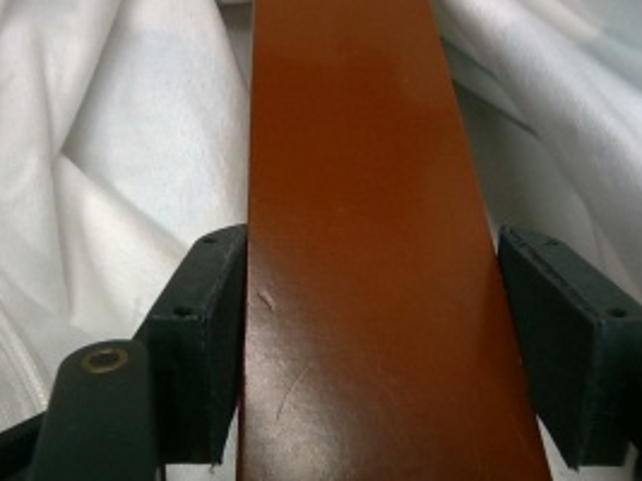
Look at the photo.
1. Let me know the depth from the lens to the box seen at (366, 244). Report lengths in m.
0.089
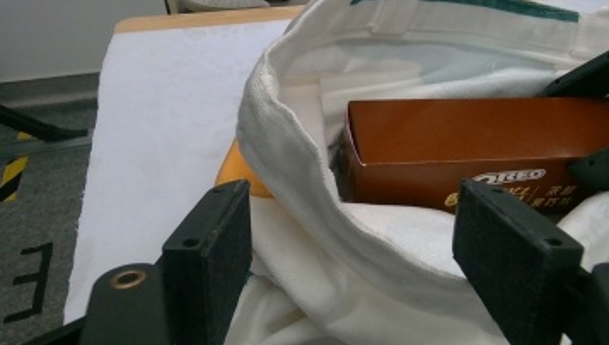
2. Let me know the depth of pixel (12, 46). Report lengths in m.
1.211
